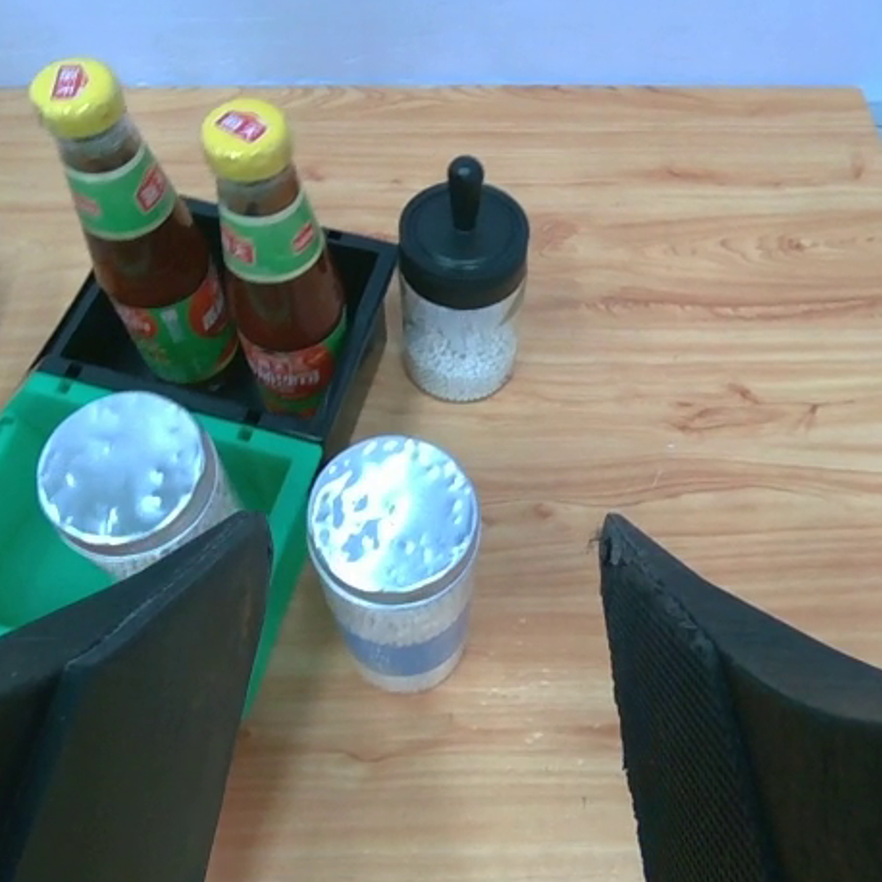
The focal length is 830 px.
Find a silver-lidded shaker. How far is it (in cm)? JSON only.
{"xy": [395, 526], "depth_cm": 27.1}
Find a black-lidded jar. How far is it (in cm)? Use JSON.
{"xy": [463, 224], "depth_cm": 38.2}
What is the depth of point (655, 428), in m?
0.464
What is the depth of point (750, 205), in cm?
54.7
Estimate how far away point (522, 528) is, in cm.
43.3
